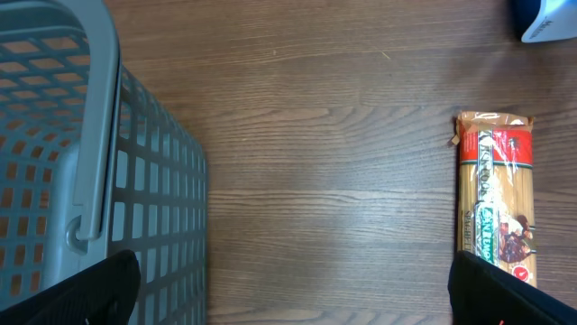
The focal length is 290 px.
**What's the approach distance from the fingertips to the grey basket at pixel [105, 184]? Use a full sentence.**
Moving straight along its axis, the tool tip reaches the level of the grey basket at pixel [105, 184] after 6.9 cm.

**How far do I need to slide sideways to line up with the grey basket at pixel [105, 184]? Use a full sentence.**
The arm's lateral step to align the jaws with the grey basket at pixel [105, 184] is 10.3 cm left.

